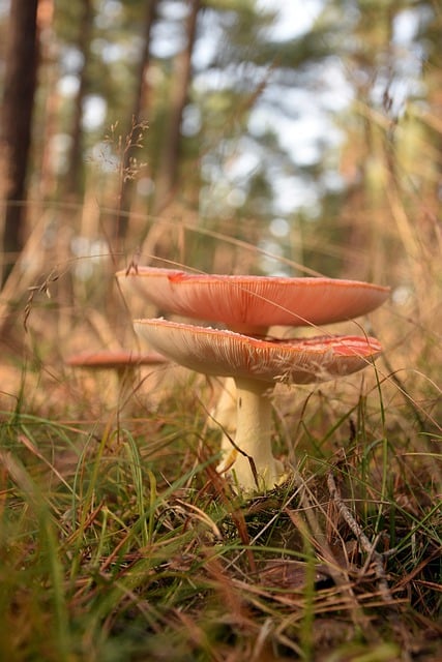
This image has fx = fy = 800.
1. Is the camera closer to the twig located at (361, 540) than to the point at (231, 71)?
yes
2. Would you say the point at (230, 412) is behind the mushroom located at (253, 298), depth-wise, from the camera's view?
yes
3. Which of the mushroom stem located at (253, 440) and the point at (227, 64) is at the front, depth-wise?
The mushroom stem located at (253, 440) is nearer the lens.
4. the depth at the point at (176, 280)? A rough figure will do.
It's roughly 48 centimeters from the lens.
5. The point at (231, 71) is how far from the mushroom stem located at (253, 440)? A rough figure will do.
Looks like 31 centimeters.
